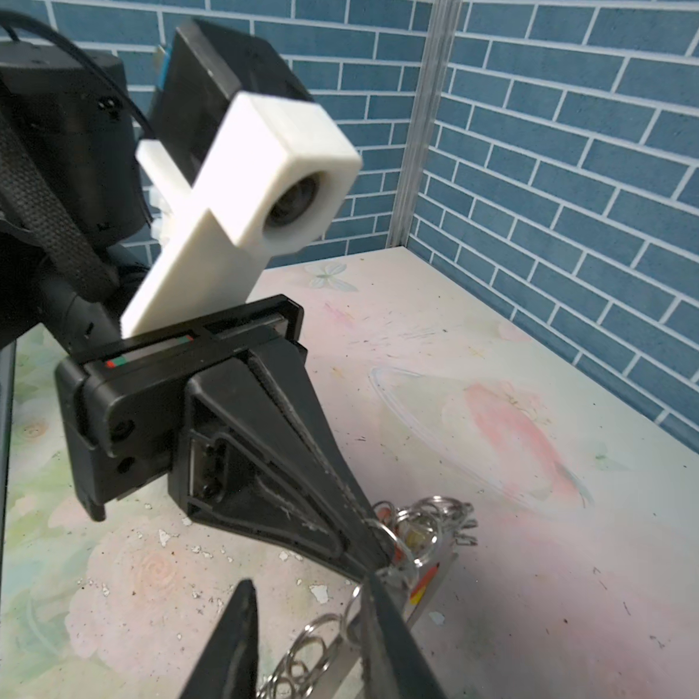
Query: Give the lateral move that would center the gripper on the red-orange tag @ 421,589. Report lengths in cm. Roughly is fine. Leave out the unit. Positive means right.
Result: +4
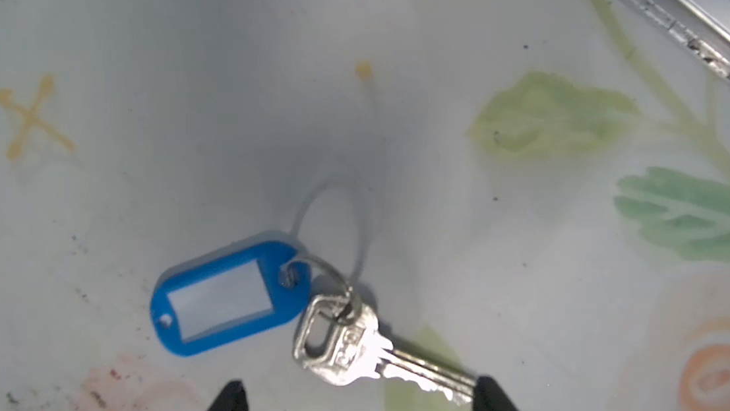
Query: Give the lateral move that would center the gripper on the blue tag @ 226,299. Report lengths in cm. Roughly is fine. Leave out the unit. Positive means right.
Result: -4
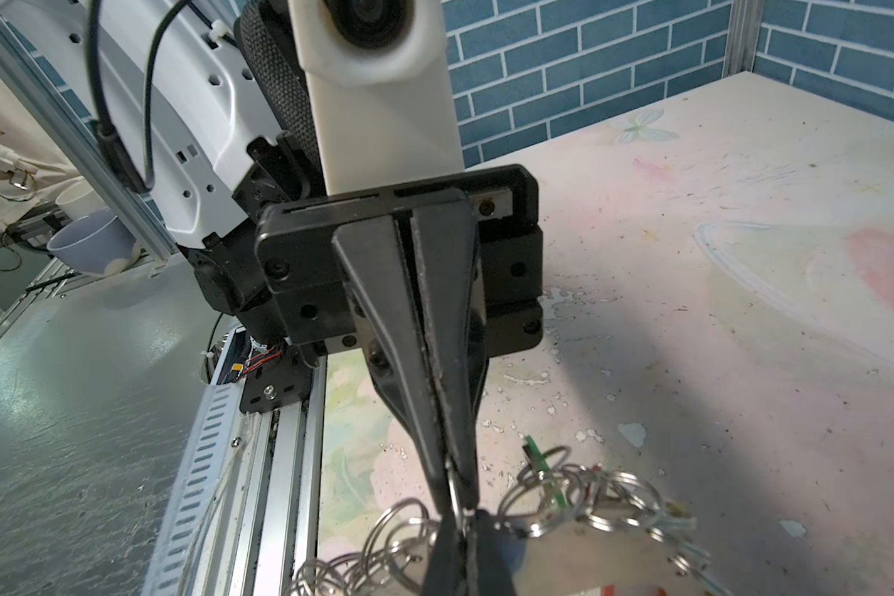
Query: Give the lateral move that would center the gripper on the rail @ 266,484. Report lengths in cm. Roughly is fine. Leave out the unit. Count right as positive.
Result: -17
